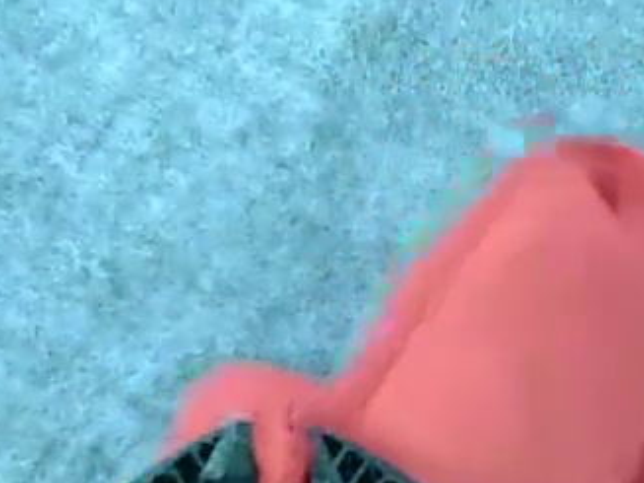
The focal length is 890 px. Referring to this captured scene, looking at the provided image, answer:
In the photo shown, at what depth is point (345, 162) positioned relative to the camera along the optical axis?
175 mm

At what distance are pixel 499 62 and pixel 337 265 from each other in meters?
0.055

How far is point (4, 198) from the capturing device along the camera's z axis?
166mm

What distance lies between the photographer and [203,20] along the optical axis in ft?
0.591

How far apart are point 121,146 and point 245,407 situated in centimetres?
5.6

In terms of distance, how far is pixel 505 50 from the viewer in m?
0.186

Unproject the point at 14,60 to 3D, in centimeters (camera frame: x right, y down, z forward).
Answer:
(-5.8, -3.4, 17.3)

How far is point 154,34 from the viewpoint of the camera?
0.178m

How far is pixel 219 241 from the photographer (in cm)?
16.8

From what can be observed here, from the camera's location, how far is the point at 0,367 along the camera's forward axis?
15.7 centimetres

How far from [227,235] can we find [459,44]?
6.2cm

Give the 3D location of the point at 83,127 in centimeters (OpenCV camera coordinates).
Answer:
(-4.5, -2.2, 17.1)

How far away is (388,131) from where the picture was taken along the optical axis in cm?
17.8

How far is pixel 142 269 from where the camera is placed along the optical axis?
0.165 meters

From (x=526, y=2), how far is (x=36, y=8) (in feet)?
0.323

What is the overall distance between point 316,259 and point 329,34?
4.6 centimetres

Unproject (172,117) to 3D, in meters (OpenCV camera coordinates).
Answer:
(-0.029, -0.024, 0.174)

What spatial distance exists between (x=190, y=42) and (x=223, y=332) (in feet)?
0.190
